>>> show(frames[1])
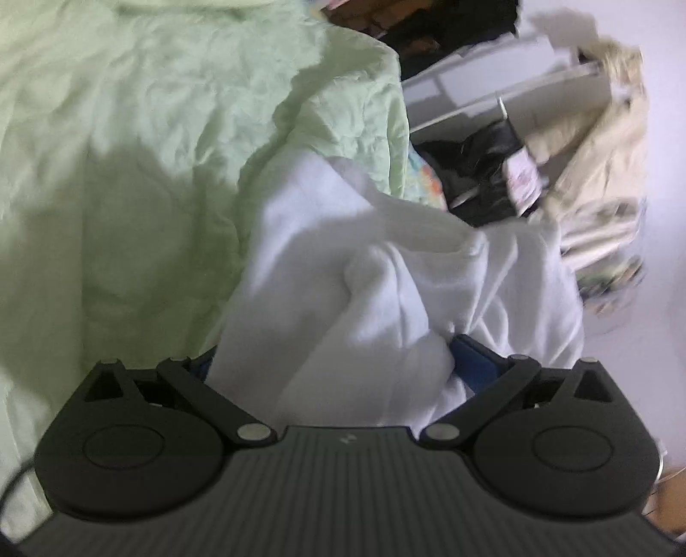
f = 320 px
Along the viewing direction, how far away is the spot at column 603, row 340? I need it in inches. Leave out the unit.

94.0

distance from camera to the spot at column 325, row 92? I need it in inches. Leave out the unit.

15.1

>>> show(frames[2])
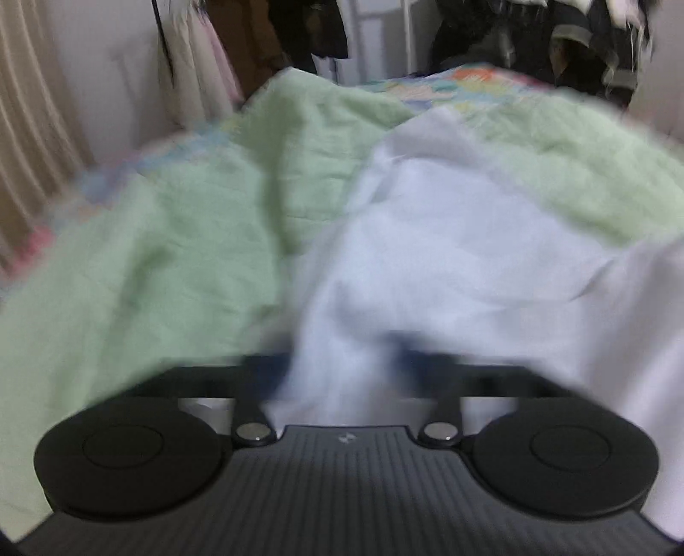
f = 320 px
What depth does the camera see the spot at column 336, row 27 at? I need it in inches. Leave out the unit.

29.5

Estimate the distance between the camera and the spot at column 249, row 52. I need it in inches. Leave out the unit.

30.1

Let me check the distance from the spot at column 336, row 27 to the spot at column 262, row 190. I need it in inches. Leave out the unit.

28.8

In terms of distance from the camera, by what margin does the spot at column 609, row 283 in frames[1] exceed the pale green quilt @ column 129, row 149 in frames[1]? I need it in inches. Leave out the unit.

55.4

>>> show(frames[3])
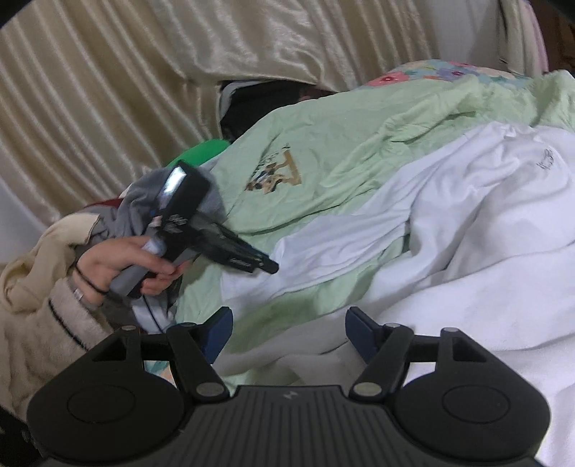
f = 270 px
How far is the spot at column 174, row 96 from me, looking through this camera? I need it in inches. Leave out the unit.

31.1

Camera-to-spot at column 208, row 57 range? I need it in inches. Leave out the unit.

28.4

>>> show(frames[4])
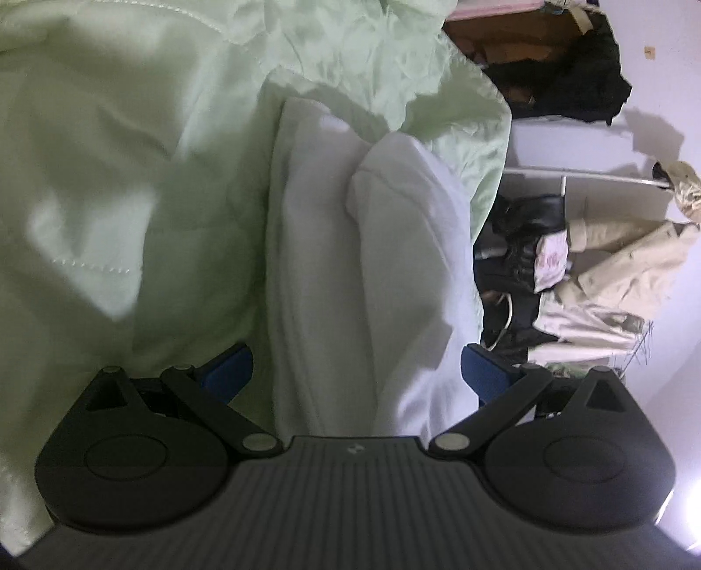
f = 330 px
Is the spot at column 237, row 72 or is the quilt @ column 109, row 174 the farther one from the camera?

spot at column 237, row 72

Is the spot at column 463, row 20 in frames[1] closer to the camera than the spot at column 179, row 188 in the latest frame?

no

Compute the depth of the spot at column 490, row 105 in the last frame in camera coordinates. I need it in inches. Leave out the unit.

15.3

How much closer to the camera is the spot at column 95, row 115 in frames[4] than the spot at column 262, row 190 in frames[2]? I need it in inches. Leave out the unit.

11.9

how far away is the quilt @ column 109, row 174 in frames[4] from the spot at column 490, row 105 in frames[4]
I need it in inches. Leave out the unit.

18.2

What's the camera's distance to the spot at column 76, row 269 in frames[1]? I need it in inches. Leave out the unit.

4.9

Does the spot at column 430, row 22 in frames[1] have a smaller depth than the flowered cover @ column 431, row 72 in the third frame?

no

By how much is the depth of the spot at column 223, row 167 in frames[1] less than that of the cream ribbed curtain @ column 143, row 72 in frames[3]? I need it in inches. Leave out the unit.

17.6

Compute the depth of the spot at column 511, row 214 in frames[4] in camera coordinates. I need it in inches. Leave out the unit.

46.8

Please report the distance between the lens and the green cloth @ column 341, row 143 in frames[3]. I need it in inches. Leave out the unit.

20.9

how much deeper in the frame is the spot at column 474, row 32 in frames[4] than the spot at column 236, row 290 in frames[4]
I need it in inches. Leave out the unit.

24.3

